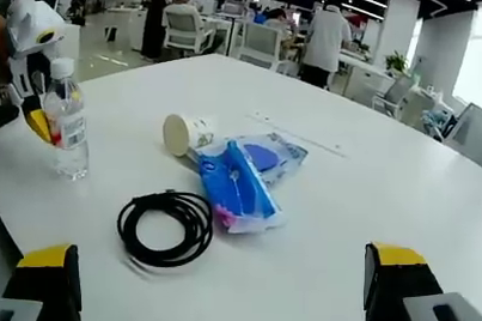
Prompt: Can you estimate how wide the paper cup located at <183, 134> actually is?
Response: My estimate is 5.6 cm.

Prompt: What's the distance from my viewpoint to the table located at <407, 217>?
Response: About 38.1 cm.

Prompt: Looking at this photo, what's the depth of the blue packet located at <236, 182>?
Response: Estimated at 35.3 cm.

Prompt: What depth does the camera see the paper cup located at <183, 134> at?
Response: Roughly 41.7 cm from the viewpoint.

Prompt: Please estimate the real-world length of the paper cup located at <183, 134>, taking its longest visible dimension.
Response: 9.5 cm, roughly.

